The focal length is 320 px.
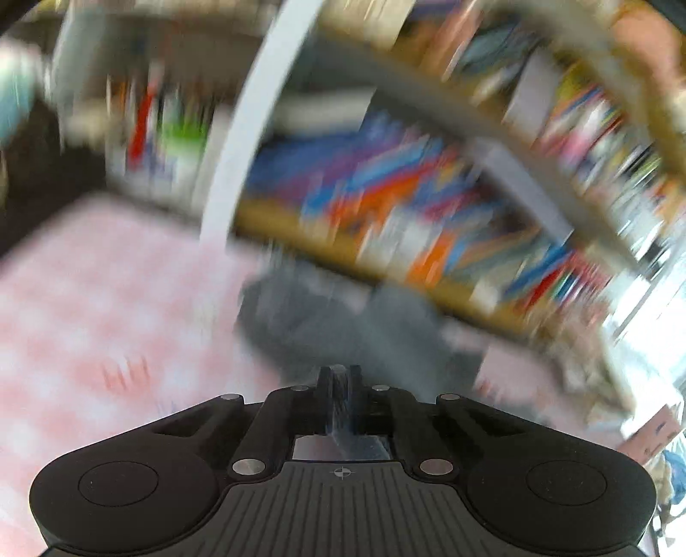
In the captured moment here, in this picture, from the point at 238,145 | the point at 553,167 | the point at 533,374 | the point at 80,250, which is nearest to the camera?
the point at 80,250

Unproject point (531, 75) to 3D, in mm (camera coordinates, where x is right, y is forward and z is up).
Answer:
(296, 352, 348)

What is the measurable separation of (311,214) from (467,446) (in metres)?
0.448

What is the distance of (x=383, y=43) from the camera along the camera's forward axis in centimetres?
29.4

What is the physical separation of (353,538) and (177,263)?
0.357 m

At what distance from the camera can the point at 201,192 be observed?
0.440m

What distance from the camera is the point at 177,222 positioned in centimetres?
39.6

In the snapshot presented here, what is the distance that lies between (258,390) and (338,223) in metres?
0.308

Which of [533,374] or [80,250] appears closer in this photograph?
[80,250]

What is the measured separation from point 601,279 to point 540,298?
0.732 ft

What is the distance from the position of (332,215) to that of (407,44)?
0.288 m

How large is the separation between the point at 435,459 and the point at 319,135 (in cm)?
45.5

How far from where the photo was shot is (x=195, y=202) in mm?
449

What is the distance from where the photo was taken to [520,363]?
533mm

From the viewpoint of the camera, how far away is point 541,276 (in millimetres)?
596

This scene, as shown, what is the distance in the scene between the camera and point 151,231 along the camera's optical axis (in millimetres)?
351

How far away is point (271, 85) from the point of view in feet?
0.992

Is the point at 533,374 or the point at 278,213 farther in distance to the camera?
the point at 533,374

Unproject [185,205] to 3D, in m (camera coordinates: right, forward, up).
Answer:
(-0.248, 0.449, 0.142)

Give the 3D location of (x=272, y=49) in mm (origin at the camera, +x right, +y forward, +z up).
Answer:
(-79, 274, 276)

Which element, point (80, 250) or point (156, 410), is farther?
point (80, 250)

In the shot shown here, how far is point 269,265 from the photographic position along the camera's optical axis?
0.415 metres

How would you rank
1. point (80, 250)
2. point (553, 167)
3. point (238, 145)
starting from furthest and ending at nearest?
point (553, 167) → point (238, 145) → point (80, 250)
